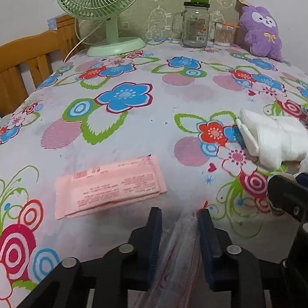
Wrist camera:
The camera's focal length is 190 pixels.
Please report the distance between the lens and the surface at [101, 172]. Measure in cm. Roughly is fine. 15
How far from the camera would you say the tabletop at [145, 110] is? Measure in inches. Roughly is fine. 9
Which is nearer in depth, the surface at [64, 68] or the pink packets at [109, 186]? pink packets at [109, 186]
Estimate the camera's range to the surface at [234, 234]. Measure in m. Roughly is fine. 0.11
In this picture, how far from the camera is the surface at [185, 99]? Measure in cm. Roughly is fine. 25
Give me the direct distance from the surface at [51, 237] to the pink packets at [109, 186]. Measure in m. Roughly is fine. 0.06
